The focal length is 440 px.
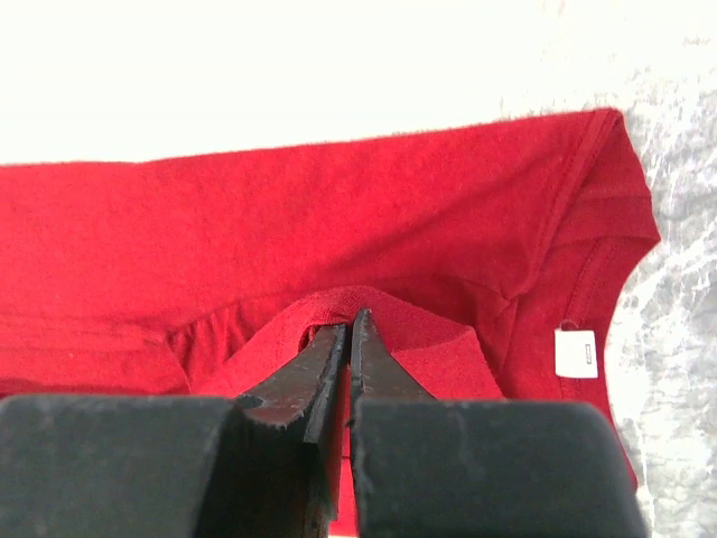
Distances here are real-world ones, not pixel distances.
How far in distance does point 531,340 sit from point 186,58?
24.5cm

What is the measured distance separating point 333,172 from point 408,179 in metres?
0.041

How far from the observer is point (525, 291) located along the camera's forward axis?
0.748 ft

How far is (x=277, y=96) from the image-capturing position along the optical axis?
238 millimetres

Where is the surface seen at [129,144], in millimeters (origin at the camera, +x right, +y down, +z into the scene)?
(-140, -72, 256)

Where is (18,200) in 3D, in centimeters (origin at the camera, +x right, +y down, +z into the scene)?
(-22.0, -4.2, 27.5)

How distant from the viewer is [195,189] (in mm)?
255

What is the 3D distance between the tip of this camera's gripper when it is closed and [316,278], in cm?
10.7

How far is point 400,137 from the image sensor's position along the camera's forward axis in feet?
0.759

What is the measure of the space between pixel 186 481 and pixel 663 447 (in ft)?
0.987

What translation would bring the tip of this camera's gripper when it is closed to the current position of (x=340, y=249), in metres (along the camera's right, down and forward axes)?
(-0.010, -0.028, 0.098)

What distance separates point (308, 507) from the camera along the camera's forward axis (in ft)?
0.225

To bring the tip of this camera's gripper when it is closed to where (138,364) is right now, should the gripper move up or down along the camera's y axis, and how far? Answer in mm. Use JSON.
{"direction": "down", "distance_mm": 46}

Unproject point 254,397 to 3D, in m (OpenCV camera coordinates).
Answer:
(-0.020, 0.023, 0.078)

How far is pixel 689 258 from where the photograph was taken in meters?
0.226

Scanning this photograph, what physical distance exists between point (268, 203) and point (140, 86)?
3.87 inches

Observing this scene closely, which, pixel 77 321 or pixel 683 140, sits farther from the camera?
pixel 77 321

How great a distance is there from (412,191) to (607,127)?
0.095 m

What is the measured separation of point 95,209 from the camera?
268mm

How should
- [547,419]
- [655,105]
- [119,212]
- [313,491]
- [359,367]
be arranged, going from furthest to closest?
[119,212] > [655,105] > [359,367] > [313,491] > [547,419]

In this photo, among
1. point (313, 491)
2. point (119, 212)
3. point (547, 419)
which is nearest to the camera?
point (547, 419)

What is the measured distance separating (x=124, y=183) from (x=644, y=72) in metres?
0.286

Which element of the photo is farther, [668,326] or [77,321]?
[77,321]

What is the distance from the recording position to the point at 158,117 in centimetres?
25.0

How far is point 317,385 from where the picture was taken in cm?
8.6

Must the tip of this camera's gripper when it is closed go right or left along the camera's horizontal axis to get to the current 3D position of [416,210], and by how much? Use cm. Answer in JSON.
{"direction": "right", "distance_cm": 3.1}

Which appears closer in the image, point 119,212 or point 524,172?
point 524,172
